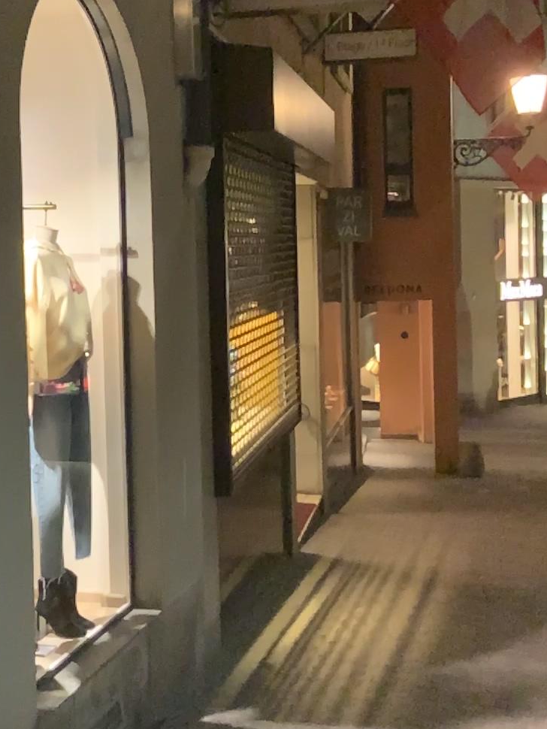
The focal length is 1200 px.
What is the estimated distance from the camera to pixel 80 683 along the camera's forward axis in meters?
4.51

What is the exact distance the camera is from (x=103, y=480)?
197 inches

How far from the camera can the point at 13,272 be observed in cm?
364

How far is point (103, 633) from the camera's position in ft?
15.8

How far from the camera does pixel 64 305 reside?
479 centimetres
